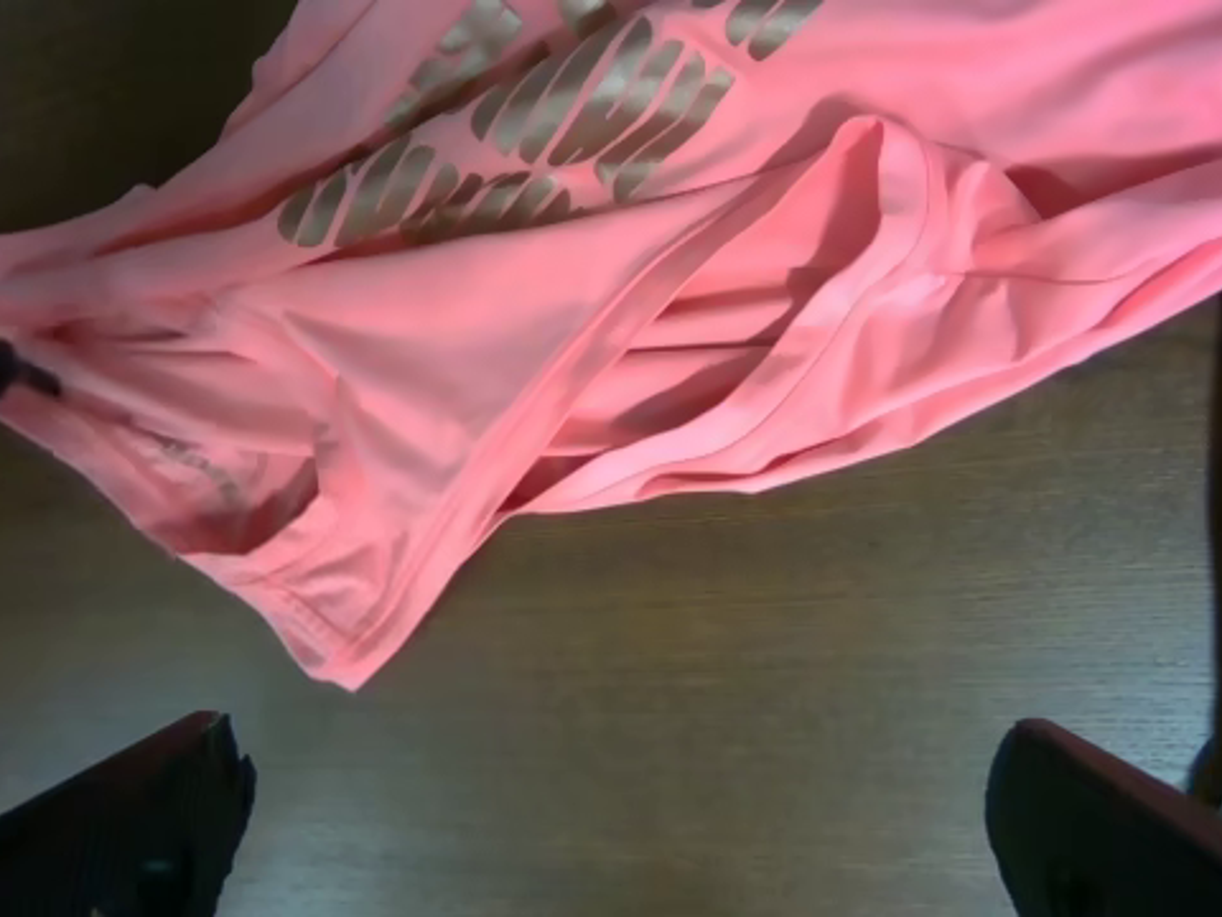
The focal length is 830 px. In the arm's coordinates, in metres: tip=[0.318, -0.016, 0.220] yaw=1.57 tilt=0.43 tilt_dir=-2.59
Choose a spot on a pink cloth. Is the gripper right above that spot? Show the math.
Pink cloth: pixel (739, 230)
Where the gripper would land: (761, 511)
Offset right in the picture ≈ -0.007 m
Offset up in the picture ≈ 0.103 m
Picture right, in the arm's axes = (cos(yaw), sin(yaw)) = (cos(1.57), sin(1.57)) = (0.001, 1.000)
Picture up, in the arm's axes = (-sin(yaw), cos(yaw)) = (-1.000, 0.001)
Move = offset right × picture right + offset up × picture up = -0.007 × (0.001, 1.000) + 0.103 × (-1.000, 0.001) = (-0.103, -0.007) m
Target = tip + move = (0.318, -0.016) + (-0.103, -0.007) = (0.215, -0.023) m
Length of the move = √((-0.103)² + (-0.007)²) = 0.103 m
Lined up (within 0.02 m)? 0.103 ≥ 0.02, so no
